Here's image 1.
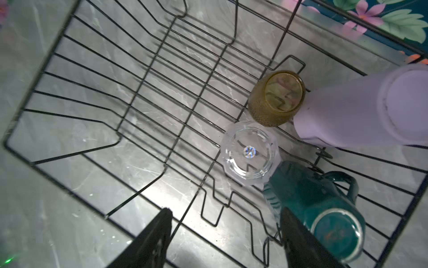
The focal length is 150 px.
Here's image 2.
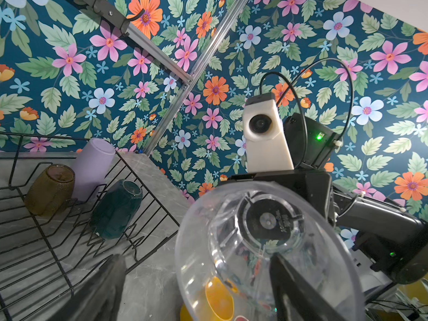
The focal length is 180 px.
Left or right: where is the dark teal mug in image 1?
right
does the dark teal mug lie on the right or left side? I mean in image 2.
left
